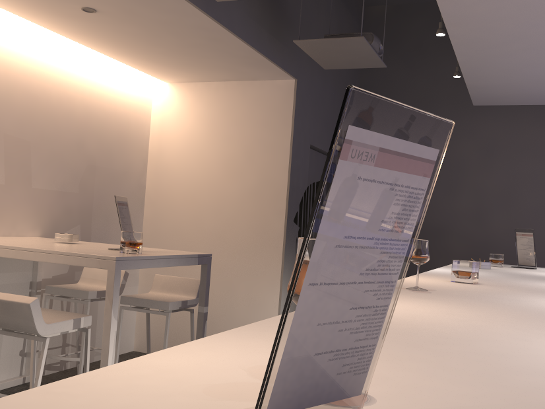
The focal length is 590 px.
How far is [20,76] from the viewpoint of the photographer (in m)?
4.30

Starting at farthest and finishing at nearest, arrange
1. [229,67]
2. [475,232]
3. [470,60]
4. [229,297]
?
[475,232]
[229,297]
[229,67]
[470,60]

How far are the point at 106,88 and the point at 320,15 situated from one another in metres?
2.11

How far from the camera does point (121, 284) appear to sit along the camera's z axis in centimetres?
450

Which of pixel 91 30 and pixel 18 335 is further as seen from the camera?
pixel 91 30

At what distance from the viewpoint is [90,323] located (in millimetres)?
3200

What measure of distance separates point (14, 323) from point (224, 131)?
2.93 meters

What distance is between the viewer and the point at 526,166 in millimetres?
6218

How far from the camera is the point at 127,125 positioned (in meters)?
5.43

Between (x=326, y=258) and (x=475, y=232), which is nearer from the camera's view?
(x=326, y=258)

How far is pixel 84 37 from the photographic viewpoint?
4.45 m

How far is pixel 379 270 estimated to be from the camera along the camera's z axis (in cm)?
60

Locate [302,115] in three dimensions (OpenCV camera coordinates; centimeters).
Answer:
(27, -80, 534)

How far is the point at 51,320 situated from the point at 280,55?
281cm

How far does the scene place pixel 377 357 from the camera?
65cm

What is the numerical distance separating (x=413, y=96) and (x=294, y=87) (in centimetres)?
214

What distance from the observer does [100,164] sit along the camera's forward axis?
202 inches

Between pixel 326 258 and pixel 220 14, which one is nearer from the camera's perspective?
pixel 326 258

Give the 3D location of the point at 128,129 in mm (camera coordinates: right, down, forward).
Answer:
(-1323, -684, 5445)

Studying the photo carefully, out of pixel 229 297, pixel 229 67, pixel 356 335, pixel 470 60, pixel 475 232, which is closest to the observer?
pixel 356 335

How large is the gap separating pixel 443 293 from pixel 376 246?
1724 mm

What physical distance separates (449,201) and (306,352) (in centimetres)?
627

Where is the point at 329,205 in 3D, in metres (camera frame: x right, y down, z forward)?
(0.05, 0.00, 0.52)
